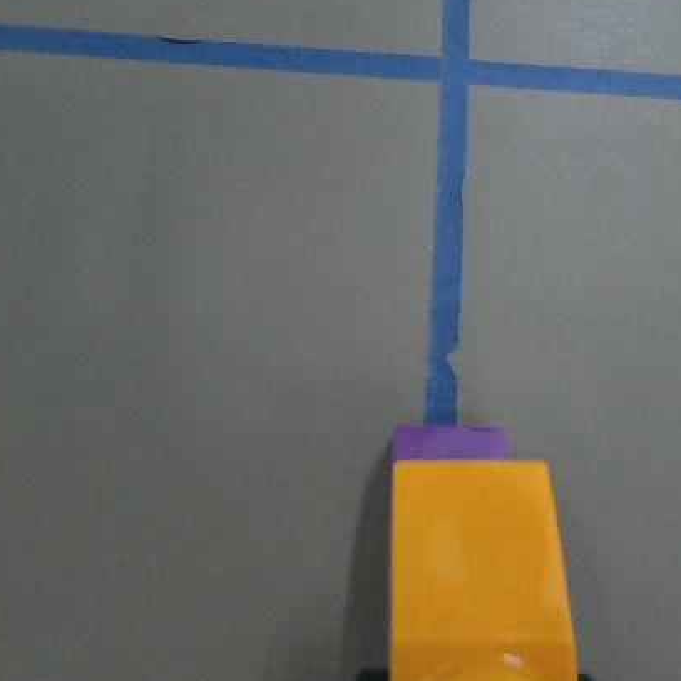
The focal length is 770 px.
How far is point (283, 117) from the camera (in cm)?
26.2
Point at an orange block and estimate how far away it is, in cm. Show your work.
Location: (482, 629)
Endpoints: (392, 580), (564, 580)
Size in pixels = 564 - 392 = 172 px
True size ≈ 3.5 cm
Distance from the camera = focal length × true size / size in pixels = 770 × 3.5 / 172 = 15.7 cm
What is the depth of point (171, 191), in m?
0.252
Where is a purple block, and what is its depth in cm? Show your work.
Location: (415, 442)
Endpoints: (394, 443), (507, 443)
Size in pixels = 507 - 394 = 113 px
True size ≈ 3.1 cm
Distance from the camera = focal length × true size / size in pixels = 770 × 3.1 / 113 = 21.1 cm
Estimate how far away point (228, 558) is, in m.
0.219
